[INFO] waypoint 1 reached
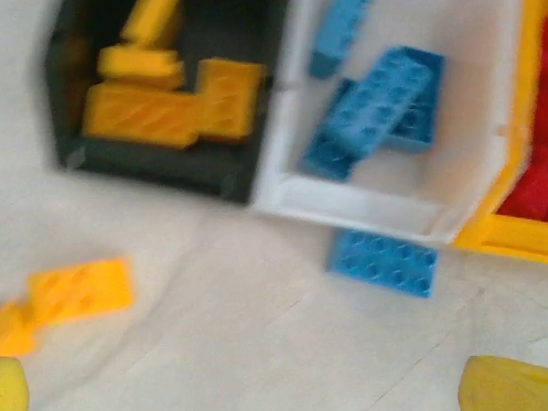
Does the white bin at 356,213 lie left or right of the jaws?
right
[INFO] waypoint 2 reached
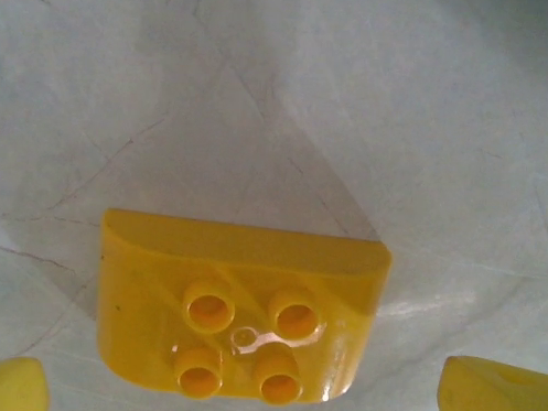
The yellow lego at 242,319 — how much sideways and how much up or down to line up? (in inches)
0.0 inches left; 0.7 inches up
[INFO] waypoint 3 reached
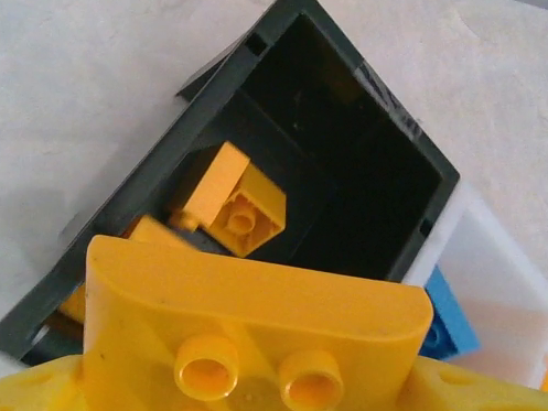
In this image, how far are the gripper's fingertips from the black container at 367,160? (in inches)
approx. 6.3 inches
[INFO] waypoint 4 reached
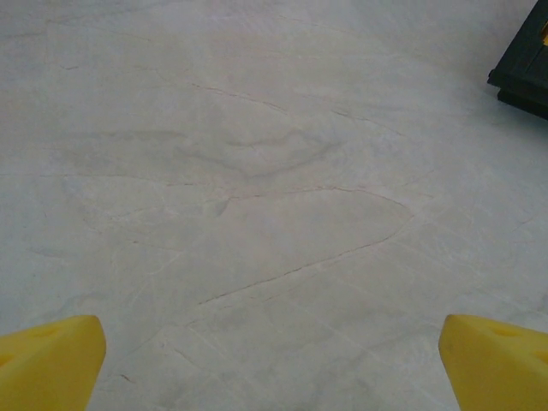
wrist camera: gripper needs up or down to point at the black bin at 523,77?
up
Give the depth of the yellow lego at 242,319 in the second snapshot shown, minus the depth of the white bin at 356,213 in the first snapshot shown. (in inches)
-6.8 inches
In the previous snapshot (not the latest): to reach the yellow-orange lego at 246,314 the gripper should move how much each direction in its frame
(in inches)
0.0 inches right; 1.0 inches up; 0.4 inches back
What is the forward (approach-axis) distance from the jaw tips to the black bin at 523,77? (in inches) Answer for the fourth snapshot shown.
approx. 5.4 inches
